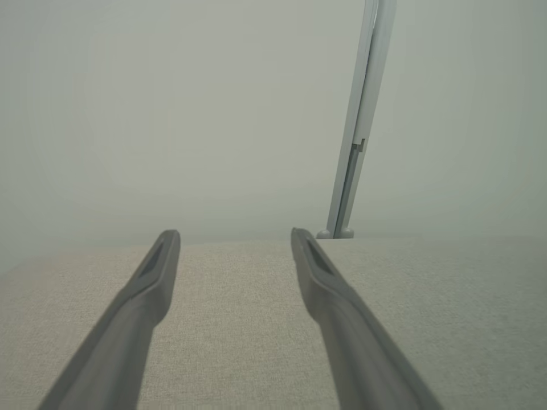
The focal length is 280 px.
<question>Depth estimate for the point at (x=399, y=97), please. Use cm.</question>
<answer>74.9 cm.</answer>
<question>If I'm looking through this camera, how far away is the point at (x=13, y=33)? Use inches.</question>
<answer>19.7 in.</answer>
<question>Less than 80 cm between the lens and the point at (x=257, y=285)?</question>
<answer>Yes.</answer>
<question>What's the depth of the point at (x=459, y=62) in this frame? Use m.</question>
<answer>0.744 m.</answer>
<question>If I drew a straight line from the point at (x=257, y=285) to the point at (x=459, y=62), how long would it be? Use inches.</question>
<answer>30.2 in.</answer>
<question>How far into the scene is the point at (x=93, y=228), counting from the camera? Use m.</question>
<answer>0.688 m.</answer>
